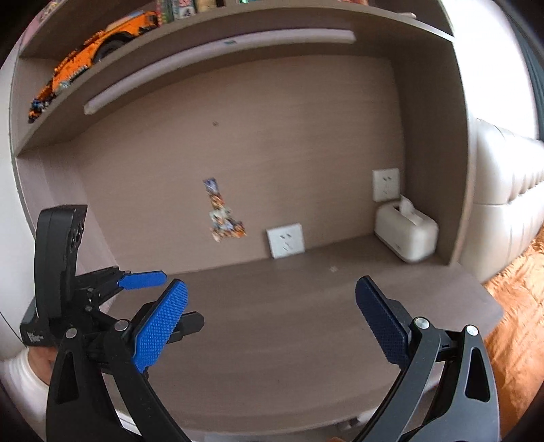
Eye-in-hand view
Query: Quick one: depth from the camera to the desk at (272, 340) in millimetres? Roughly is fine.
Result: 326 millimetres
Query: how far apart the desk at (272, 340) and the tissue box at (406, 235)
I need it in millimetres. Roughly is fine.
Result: 355 millimetres
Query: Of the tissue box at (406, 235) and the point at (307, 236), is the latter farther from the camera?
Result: yes
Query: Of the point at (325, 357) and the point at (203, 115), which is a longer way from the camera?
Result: the point at (203, 115)
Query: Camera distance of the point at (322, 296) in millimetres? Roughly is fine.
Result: 400 millimetres
